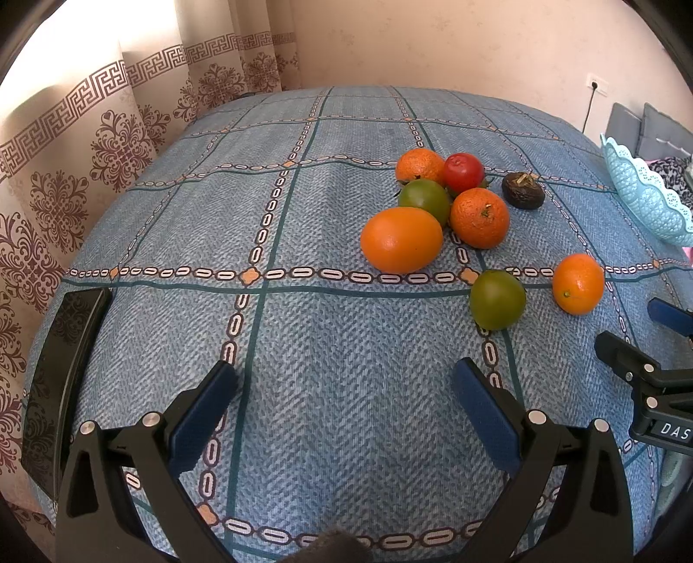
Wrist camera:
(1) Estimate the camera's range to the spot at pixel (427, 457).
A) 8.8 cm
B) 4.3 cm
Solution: A
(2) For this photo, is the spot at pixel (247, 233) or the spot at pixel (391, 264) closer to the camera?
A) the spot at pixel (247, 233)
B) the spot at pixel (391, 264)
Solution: B
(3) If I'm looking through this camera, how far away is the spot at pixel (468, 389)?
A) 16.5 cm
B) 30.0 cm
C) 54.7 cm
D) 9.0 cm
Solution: D
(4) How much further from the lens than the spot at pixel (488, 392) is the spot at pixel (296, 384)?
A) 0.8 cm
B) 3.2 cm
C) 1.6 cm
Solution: B
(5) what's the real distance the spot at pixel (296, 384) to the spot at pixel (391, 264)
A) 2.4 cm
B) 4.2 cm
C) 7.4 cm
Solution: C
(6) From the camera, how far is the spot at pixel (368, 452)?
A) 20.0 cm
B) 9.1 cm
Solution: B
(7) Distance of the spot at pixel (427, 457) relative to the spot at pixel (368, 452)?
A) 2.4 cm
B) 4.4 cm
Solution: A
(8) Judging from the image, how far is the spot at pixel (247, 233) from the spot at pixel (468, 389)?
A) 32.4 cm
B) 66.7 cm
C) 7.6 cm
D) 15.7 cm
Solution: D
